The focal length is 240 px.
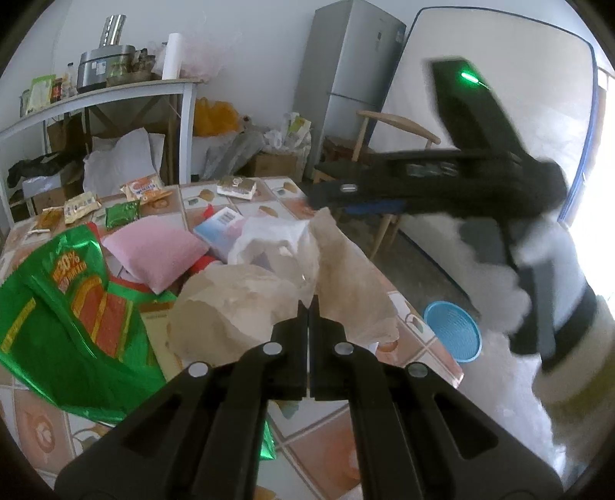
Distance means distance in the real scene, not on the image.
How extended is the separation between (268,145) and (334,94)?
662 mm

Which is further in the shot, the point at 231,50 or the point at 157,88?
the point at 231,50

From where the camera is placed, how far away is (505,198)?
8.9cm

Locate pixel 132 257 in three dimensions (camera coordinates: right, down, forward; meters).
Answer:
(-0.180, 0.012, 0.190)

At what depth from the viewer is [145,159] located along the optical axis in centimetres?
108.5

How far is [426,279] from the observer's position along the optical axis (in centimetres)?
119.0

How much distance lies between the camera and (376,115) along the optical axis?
104.2cm

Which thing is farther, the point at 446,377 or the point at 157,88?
the point at 157,88

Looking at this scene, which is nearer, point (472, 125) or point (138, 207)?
point (472, 125)

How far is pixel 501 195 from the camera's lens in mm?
90

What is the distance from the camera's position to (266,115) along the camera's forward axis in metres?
1.971

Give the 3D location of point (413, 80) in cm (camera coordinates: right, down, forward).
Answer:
(75.6, -118.9, 128.5)

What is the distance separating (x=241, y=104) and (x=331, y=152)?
111.6cm

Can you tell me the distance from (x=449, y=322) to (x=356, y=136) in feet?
5.328

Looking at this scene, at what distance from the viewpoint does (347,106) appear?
1.616 m

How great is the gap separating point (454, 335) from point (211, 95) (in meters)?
2.345

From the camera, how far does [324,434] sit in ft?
0.496

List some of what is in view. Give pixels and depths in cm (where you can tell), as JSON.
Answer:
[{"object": "wooden chair", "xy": [401, 124], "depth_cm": 100.6}, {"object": "barcoded box", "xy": [223, 227], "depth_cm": 27.4}, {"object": "green snack bag", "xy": [73, 308]}, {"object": "pink packet", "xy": [154, 250], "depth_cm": 20.7}, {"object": "blue bin", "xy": [454, 331], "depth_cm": 72.8}, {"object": "crumpled brown paper bag", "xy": [238, 304]}]
